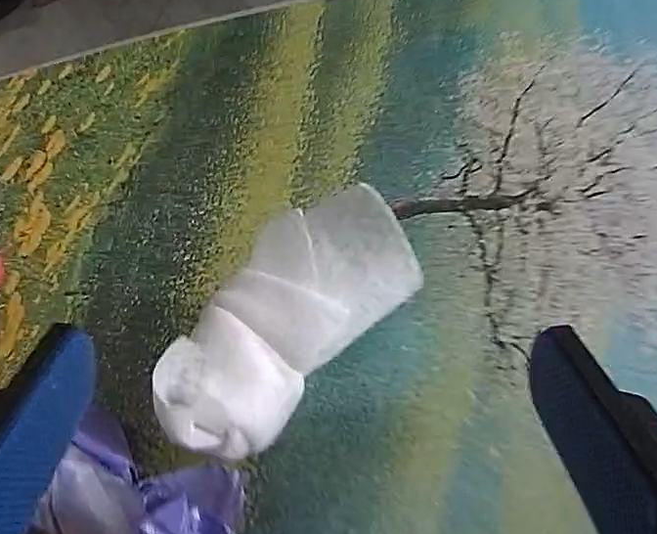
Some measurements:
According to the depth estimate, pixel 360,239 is 0.141m from the camera.
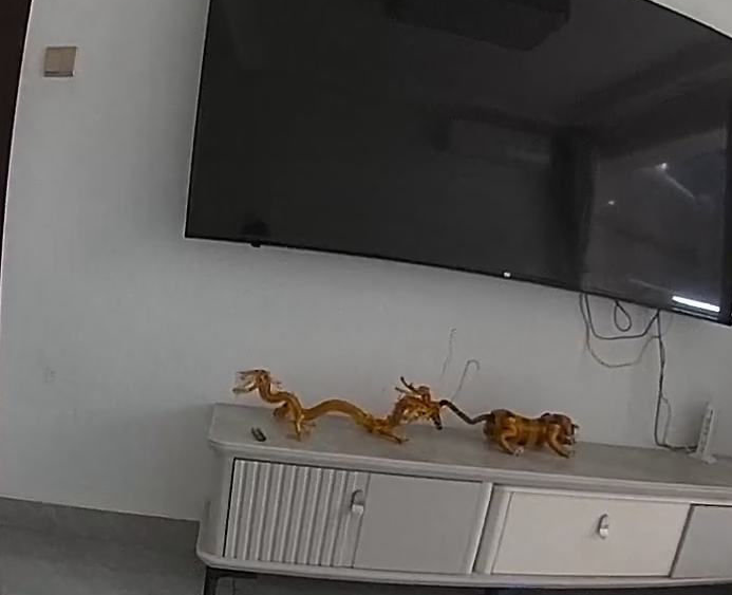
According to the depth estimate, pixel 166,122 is 1.517m from the camera.
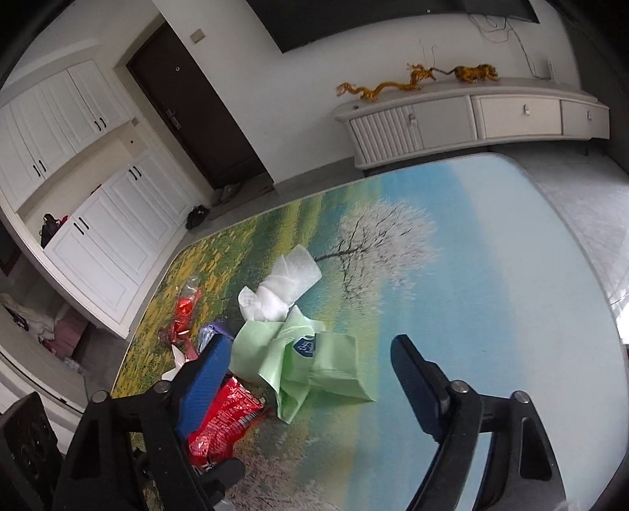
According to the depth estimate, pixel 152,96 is 1.504m from the camera.
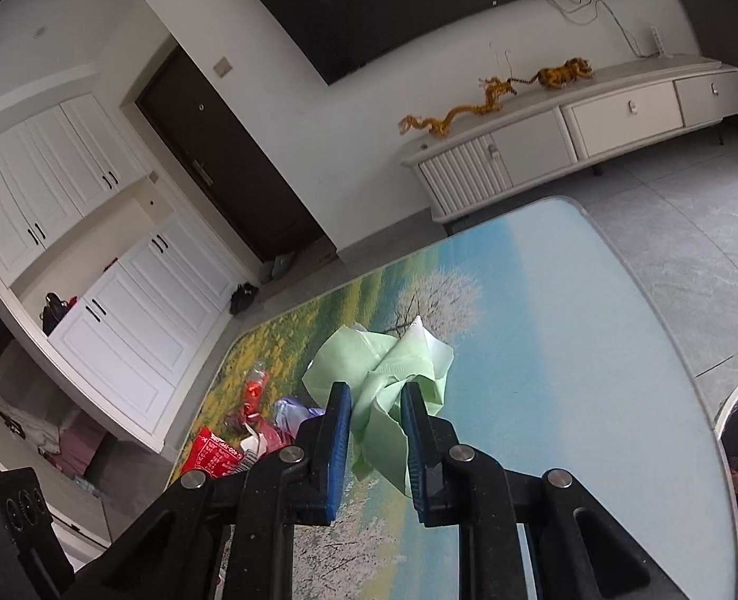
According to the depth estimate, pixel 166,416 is 1.617m from the camera.
